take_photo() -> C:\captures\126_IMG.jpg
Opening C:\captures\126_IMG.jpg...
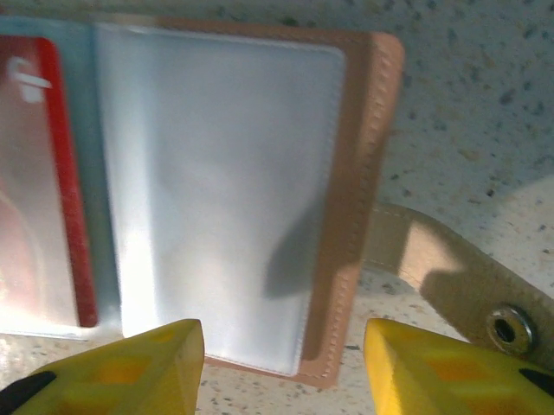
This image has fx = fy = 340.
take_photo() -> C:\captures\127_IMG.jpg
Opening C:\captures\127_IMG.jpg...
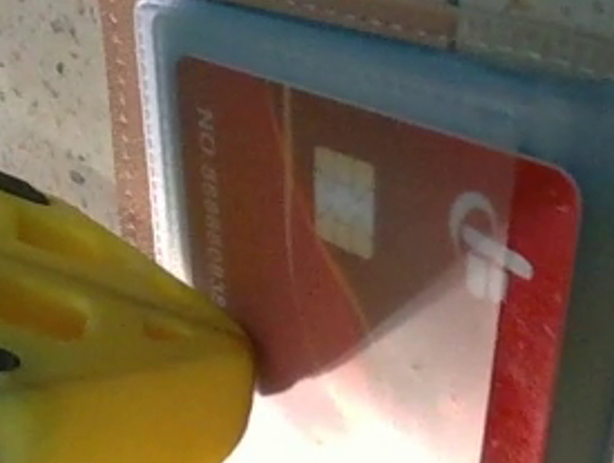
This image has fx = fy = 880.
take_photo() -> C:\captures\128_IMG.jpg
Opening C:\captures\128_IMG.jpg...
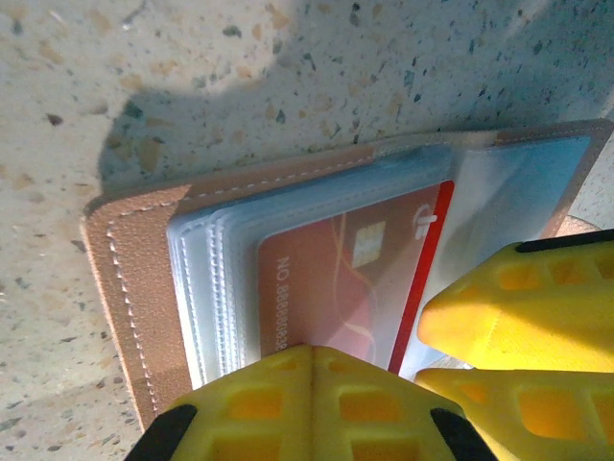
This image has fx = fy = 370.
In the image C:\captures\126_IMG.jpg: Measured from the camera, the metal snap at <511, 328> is 7 cm away.
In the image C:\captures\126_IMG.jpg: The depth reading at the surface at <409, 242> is 10 cm.
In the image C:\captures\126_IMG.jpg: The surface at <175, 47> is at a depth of 8 cm.
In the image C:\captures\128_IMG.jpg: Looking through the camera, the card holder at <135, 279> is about 7 cm away.
